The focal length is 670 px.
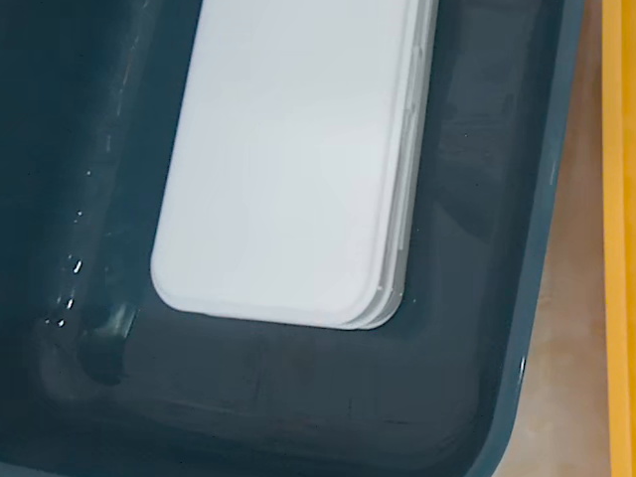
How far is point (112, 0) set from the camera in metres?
0.39

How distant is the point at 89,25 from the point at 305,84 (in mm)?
141

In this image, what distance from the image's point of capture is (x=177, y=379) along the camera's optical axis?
356 millimetres

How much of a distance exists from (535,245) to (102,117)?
23.6cm

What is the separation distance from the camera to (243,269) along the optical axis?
0.924 ft

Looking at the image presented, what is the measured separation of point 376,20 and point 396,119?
0.133 feet

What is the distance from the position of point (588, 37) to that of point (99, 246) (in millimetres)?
258

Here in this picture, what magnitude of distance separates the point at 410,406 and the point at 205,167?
0.13 metres

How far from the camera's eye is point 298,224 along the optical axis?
278mm

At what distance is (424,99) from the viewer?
32.5 centimetres

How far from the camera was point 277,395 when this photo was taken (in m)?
0.34

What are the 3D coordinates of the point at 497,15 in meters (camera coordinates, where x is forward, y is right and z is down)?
(0.334, 0.090, -0.107)

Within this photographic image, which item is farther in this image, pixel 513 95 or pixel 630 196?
pixel 513 95

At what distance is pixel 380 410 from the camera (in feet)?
1.04

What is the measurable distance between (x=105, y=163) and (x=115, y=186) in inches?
0.45

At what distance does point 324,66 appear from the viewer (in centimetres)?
28.7

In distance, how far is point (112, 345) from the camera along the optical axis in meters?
0.37

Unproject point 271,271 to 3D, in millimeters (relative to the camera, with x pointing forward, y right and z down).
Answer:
(278, -14, 12)

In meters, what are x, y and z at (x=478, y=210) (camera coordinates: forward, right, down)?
(0.319, 0.077, -0.013)
